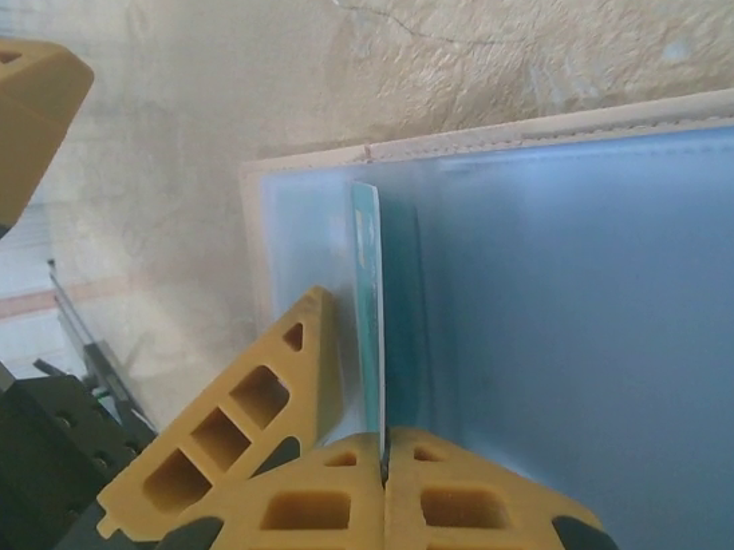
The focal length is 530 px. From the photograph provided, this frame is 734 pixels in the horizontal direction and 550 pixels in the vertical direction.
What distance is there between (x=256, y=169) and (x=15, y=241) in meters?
0.60

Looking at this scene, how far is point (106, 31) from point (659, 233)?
0.29 meters

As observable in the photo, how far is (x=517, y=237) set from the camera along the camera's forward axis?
0.09m

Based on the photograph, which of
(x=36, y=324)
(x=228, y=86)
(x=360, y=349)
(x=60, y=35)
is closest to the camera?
(x=360, y=349)

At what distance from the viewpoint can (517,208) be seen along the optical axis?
90mm

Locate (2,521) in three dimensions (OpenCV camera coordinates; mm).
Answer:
(-83, 56, 123)

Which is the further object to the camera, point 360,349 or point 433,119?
point 360,349

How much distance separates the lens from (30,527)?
4.81 inches

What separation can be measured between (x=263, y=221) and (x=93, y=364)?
387mm

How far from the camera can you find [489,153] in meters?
0.09

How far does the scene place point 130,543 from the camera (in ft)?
0.33

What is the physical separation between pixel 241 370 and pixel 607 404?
73 millimetres

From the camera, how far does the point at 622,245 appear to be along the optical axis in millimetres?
77

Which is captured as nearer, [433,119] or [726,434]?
[726,434]

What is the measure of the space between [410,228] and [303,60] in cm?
5.8

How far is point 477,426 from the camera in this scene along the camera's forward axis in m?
0.11

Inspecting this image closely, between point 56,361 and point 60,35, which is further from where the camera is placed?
point 56,361

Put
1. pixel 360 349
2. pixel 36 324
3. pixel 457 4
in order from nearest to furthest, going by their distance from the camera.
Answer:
pixel 457 4, pixel 360 349, pixel 36 324

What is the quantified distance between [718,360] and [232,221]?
0.16 m

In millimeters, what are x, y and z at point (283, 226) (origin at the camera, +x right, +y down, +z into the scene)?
(-25, -15, 161)

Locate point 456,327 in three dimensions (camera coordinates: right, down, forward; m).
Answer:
(0.018, 0.011, 0.108)

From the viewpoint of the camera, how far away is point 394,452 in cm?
8.2

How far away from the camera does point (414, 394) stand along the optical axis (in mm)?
122
